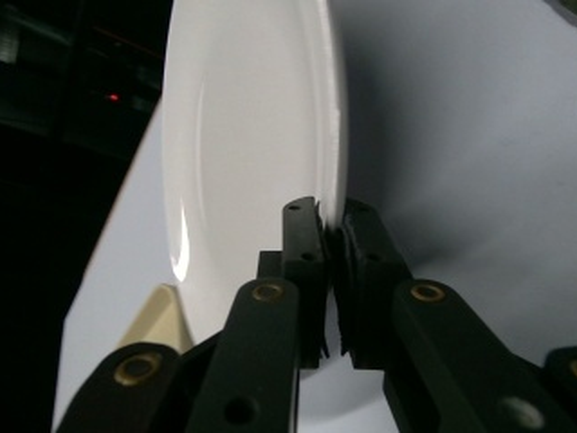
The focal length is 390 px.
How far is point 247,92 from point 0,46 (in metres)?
1.864

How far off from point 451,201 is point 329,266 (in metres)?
0.050

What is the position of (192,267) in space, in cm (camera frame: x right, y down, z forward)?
(-5.9, 3.1, 24.1)

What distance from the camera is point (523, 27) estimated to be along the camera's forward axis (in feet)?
0.342

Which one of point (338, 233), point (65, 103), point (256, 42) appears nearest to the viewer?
point (338, 233)

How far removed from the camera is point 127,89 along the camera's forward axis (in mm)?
1578

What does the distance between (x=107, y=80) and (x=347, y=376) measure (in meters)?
1.699

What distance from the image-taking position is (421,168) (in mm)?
123

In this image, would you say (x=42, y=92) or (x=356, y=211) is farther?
(x=42, y=92)

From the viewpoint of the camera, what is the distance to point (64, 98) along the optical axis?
50.95 inches

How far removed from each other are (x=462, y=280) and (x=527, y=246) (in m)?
0.018

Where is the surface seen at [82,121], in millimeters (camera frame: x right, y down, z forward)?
(-749, -344, 1421)

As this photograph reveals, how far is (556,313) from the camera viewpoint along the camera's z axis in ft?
0.276

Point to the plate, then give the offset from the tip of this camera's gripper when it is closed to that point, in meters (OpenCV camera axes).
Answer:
(242, 136), offset (-0.033, -0.048, 0.091)

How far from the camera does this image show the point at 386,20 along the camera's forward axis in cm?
15.1

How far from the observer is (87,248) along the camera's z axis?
1415mm

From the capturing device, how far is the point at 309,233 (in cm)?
8.8

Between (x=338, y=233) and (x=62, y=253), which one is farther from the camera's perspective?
(x=62, y=253)
